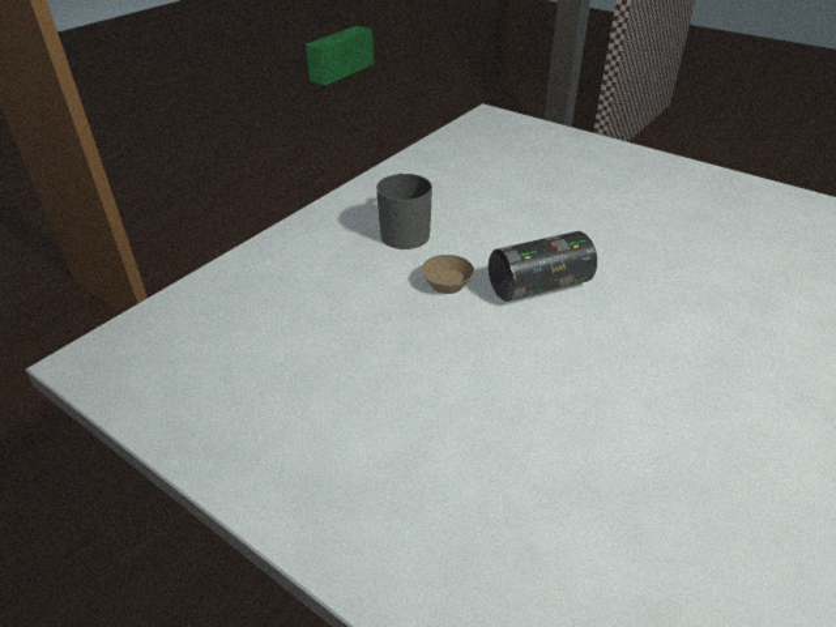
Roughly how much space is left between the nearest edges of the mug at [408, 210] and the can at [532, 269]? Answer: around 0.119 meters
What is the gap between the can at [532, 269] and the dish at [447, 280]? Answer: around 0.017 meters
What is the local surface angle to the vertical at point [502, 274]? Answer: around 1 degree
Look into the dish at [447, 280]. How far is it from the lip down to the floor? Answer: around 0.017 meters
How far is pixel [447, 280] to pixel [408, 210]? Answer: around 0.109 meters
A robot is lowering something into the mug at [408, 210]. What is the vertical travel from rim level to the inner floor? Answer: around 0.076 meters
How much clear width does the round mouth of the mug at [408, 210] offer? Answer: around 0.072 meters
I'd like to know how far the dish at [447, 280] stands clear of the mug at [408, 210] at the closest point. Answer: around 0.059 meters
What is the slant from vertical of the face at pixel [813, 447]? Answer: around 90 degrees
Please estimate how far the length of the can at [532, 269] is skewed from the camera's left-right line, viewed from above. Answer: around 21 degrees
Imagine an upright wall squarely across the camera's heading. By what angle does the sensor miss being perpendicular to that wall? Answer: around 51 degrees
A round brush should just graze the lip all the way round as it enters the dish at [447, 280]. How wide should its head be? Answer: around 0.064 meters
